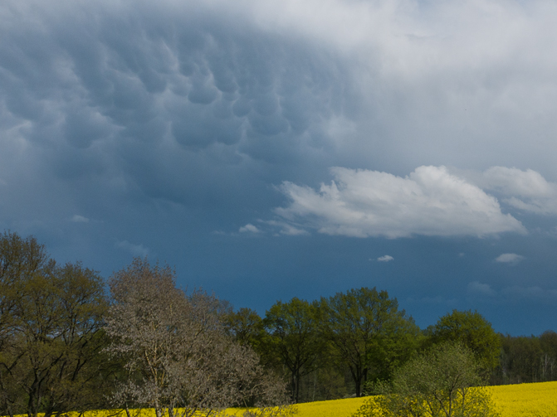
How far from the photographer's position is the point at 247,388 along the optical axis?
3853cm

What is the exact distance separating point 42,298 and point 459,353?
21.4 metres

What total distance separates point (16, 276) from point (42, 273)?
223 centimetres

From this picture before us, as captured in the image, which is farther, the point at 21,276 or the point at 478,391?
the point at 21,276

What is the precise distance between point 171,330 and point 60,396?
19.8 ft

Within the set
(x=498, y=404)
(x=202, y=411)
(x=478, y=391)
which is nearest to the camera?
(x=478, y=391)

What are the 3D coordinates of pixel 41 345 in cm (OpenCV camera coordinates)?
(-1125, 659, 3544)

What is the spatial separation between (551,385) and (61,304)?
142 feet

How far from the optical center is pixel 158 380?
121 ft

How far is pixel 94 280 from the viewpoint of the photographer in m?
38.1

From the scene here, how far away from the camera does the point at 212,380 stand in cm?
3723

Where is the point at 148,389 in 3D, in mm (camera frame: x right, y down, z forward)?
(-6036, 8748, 34573)

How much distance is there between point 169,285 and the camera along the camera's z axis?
3723 centimetres

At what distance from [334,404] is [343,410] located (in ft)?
16.4

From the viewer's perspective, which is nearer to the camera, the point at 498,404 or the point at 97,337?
the point at 97,337

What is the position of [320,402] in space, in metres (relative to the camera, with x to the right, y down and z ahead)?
(4.51, 18.41, 64.48)

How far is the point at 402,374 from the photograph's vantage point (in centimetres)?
3296

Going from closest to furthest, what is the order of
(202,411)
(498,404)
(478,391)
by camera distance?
(478,391) < (202,411) < (498,404)

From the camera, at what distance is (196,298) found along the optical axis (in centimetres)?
4012

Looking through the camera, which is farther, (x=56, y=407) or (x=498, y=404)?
(x=498, y=404)

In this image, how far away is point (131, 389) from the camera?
1339 inches

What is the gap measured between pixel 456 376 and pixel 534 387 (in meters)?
31.6

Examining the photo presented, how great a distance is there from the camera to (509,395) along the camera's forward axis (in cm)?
5429
